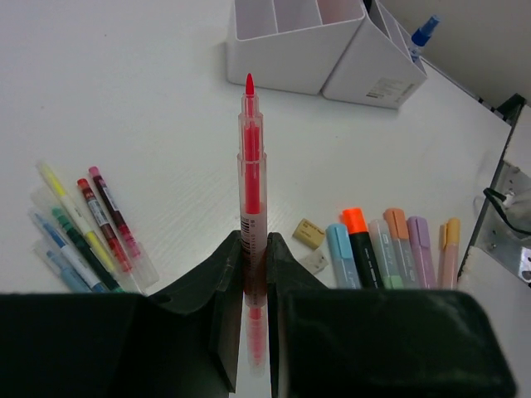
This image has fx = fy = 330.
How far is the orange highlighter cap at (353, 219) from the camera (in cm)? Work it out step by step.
Real size ≈ 3.0 cm
Edge pixels: (350, 209), (358, 232)
Apparent size = √((358 - 350)² + (232 - 209)²) = 24 px
Distance from the camera = focal length · real size / apparent size = 330 · 3.0 / 24 = 41.2 cm
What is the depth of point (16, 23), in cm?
40.3
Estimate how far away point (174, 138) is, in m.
0.39
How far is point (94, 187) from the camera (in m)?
0.34
